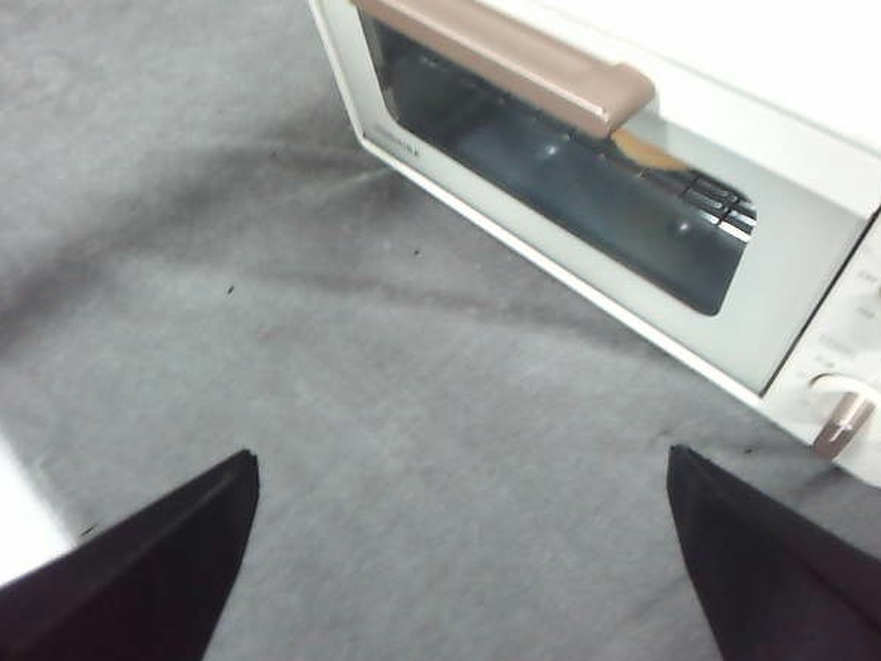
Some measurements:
**Operator question: how far should I jog the arm left/right and up/down to center on the handle located at (589, 93)? Round it.**
right 4 centimetres and up 6 centimetres

**If I'm looking through this camera, how far away is the handle located at (589, 93)? Round it.**
about 23 centimetres

